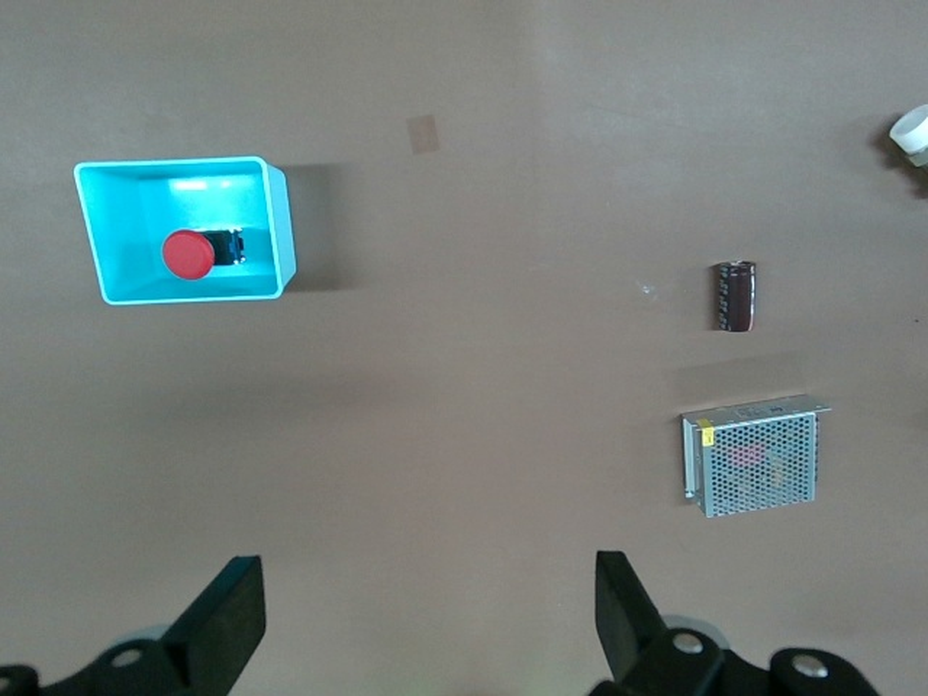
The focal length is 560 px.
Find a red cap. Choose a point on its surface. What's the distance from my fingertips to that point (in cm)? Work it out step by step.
Where the fingertips would meet: pixel (433, 566), depth ≈ 16.4 cm
Red cap: pixel (189, 253), depth ≈ 42.1 cm
Forward = object depth - fingertip depth = 42.1 - 16.4 = 25.7 cm
Right of the fingertips ≈ -20.0 cm
Down from the fingertips ≈ -13.8 cm
Total distance = sqrt(forward^2 + right^2 + down^2) = sqrt(25.7^2 + (-20.0)^2 + (-13.8)^2) = 35.4 cm
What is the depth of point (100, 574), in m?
0.60
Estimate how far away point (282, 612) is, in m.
0.62
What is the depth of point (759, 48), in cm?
46.6
